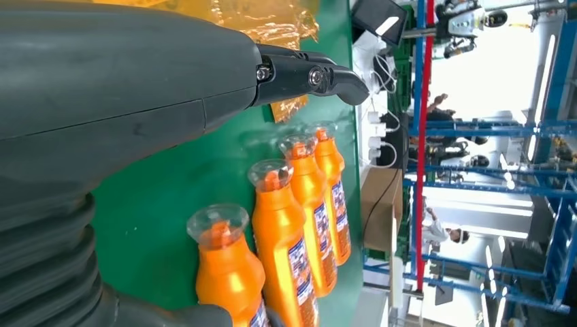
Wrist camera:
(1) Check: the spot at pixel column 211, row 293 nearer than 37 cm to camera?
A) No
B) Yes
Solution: B
